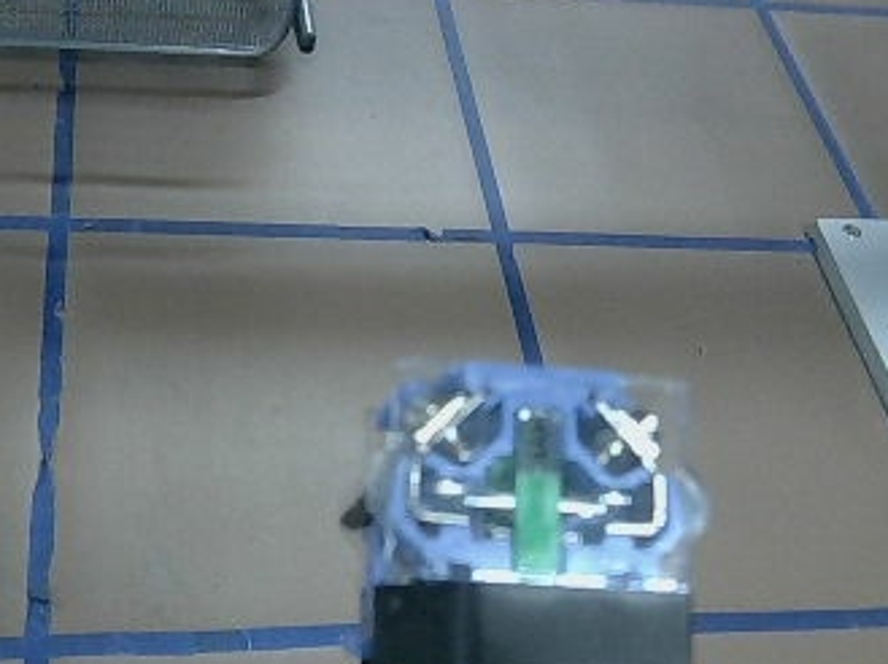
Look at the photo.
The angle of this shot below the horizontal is 48 degrees.
